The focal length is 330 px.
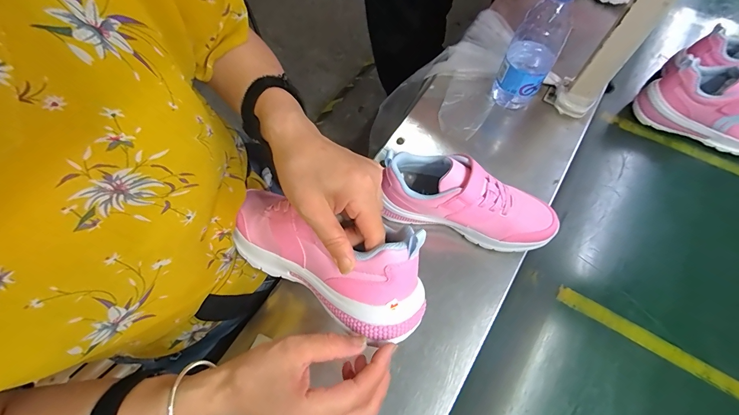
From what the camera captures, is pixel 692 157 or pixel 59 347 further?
pixel 692 157

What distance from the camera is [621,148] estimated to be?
0.591 m

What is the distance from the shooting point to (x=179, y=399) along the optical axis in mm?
248

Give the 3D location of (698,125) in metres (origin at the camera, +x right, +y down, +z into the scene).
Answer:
(0.564, -0.140, 0.561)

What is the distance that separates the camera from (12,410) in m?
0.262

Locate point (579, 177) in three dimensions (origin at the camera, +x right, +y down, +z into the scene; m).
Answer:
(0.349, -0.050, 0.544)

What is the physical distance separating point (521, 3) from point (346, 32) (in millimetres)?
1334

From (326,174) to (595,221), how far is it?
470 mm

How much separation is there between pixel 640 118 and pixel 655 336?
0.386 m

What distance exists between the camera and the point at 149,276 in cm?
24.6

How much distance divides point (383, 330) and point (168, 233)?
0.188 m

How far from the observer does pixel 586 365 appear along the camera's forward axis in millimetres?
428

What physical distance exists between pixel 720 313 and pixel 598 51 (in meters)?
0.410

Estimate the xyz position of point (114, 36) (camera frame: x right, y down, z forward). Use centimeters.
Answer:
(-16.1, -10.8, 20.7)

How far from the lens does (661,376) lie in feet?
1.382

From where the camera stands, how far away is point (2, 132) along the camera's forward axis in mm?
163

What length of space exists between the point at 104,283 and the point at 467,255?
1.358 ft

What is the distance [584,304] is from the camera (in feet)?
1.516

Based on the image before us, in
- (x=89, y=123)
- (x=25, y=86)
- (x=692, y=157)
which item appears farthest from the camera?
(x=692, y=157)

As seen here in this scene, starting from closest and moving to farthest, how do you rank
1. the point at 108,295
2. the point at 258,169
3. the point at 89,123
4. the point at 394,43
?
the point at 89,123 → the point at 108,295 → the point at 258,169 → the point at 394,43

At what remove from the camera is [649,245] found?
50.4 cm

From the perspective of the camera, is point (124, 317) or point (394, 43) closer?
point (124, 317)

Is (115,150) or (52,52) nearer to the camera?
(52,52)
